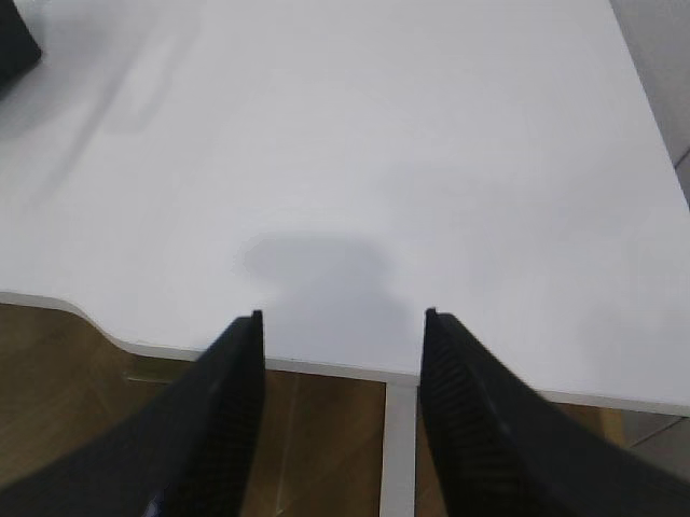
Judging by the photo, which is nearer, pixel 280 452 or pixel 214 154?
pixel 214 154

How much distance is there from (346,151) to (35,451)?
0.972 meters

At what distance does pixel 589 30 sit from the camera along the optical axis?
560mm

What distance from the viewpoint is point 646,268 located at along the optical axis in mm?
382

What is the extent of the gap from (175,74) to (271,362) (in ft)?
0.916

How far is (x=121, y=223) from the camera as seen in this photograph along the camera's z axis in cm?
36.9

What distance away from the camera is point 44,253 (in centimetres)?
35.0

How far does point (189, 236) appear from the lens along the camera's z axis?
0.367 metres

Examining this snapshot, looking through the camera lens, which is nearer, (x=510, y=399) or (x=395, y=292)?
(x=510, y=399)

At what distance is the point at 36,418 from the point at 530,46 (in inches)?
43.50

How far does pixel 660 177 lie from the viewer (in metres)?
0.439

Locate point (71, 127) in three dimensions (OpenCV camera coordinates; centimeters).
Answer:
(-21.6, -8.7, 41.7)

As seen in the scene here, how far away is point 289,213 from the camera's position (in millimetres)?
386

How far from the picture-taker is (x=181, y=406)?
81 mm

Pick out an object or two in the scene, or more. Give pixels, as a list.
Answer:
- table frame post [399, 453]

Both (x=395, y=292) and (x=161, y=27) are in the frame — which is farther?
(x=161, y=27)

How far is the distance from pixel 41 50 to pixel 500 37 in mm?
432

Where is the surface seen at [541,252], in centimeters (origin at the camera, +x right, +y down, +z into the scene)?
(14.0, 1.0, 38.3)
